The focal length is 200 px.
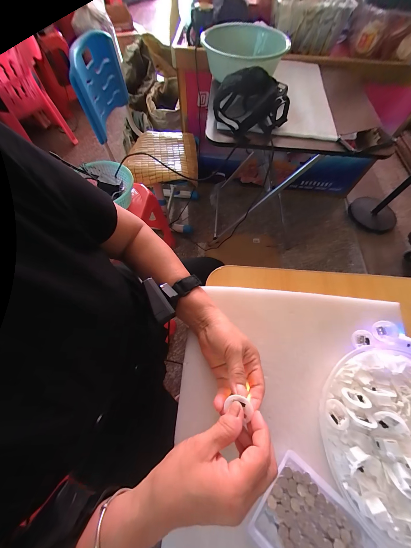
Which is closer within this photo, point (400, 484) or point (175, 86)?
point (400, 484)

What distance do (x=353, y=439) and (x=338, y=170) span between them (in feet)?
4.722

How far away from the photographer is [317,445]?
27.3cm

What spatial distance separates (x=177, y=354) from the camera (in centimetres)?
98.4

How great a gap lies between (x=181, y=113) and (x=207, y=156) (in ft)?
0.921

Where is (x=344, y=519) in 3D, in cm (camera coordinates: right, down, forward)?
(16.3, 28.8, 23.3)

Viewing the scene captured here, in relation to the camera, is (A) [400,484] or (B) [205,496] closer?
(B) [205,496]

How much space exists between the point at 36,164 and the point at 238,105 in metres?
0.636

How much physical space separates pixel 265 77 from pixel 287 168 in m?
0.772

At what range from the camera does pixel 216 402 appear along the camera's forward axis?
9.48 inches

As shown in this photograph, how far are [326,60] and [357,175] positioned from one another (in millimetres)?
655

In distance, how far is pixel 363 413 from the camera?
10.51 inches

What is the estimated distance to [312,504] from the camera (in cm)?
23.8

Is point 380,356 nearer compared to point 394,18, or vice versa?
point 380,356

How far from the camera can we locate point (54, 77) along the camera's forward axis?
1794 mm

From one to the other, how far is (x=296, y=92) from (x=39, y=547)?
1145 millimetres

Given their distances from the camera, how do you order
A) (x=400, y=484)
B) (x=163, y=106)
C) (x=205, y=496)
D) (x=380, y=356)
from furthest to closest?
(x=163, y=106)
(x=380, y=356)
(x=400, y=484)
(x=205, y=496)

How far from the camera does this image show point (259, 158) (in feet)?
3.818

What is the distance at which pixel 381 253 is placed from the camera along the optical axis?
4.116 ft

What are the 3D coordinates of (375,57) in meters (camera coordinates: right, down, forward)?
(0.728, -0.927, 0.851)

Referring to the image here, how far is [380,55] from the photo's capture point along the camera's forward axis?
0.836 meters

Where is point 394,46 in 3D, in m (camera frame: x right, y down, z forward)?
(0.777, -0.934, 0.815)

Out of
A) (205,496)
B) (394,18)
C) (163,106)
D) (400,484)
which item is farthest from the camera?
(163,106)
